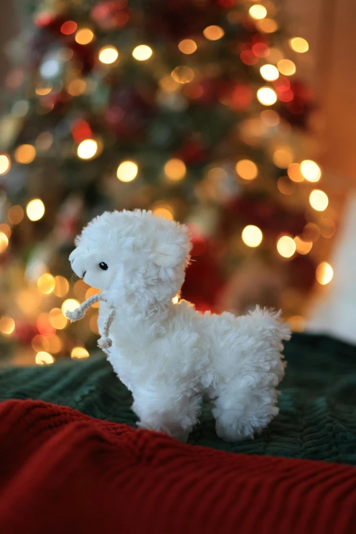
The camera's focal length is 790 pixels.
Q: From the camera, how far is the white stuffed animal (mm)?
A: About 539 millimeters.
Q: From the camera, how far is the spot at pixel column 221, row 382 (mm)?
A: About 543 millimeters.
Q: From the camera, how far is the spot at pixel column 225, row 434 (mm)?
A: About 555 millimeters.
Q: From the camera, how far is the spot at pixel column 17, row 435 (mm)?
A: About 482 millimeters.
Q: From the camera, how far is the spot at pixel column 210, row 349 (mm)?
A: About 543 millimeters.
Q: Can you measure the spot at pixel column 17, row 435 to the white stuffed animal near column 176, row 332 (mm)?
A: About 126 millimeters.
